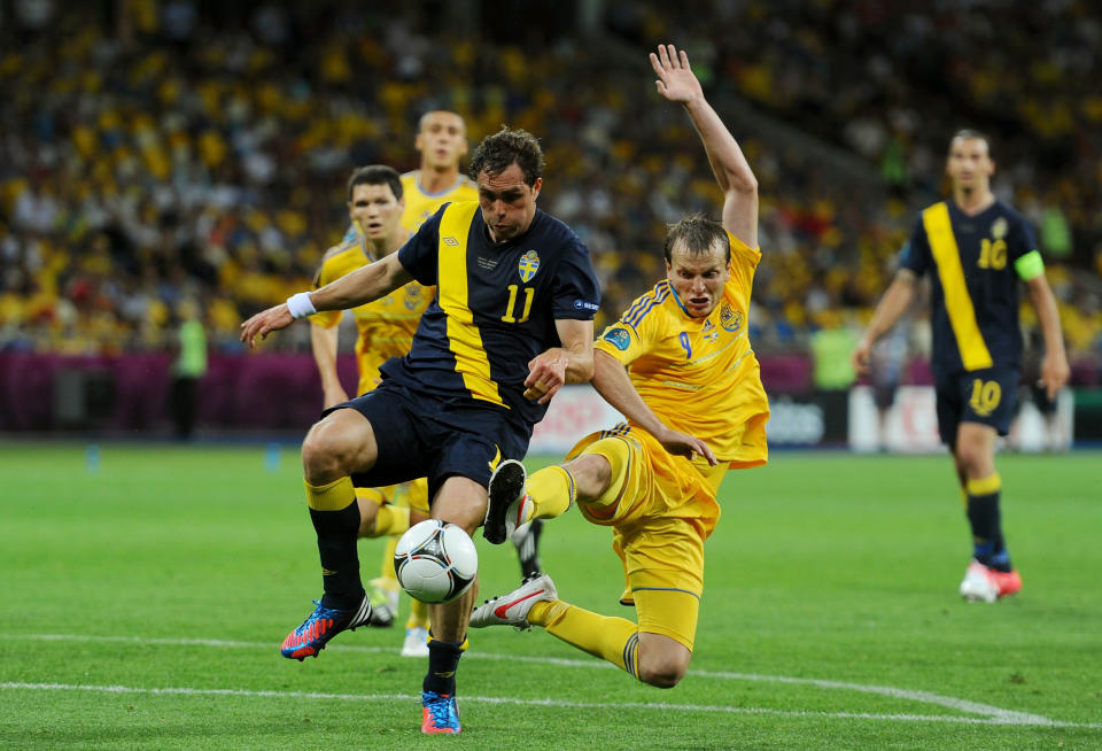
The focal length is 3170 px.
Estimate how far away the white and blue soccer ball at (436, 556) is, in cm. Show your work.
Endpoints: (434, 519), (434, 604)
True size ≈ 28.9 cm
Size in pixels = 604 - 519 = 85 px
Distance from the camera = focal length · true size / size in pixels = 3170 · 28.9 / 85 = 1077.8 cm
